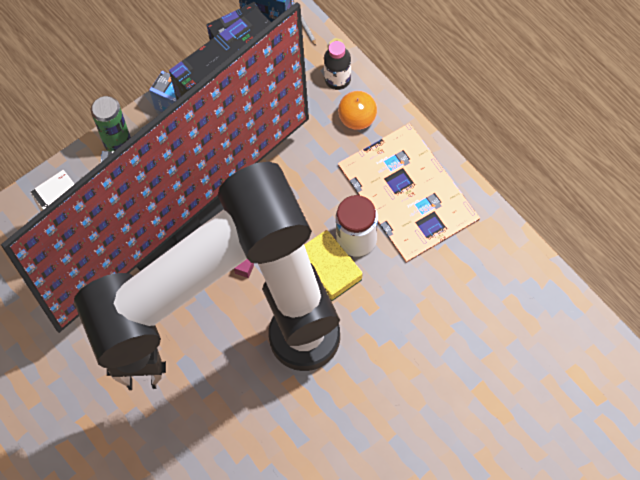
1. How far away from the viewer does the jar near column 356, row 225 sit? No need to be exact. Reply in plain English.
Estimated at 2.2 metres.
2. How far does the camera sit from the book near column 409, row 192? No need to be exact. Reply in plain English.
I'd say 2.3 metres.
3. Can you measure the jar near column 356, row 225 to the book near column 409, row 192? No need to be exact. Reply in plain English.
Approximately 0.2 metres.
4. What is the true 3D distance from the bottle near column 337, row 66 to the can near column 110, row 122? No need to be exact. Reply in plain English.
Best guess: 0.4 metres.
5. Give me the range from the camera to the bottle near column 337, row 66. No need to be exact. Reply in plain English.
I'd say 2.4 metres.
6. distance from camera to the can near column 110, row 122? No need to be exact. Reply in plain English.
Depth: 2.3 metres.
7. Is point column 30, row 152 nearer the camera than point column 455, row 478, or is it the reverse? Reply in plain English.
The closer one is point column 455, row 478.
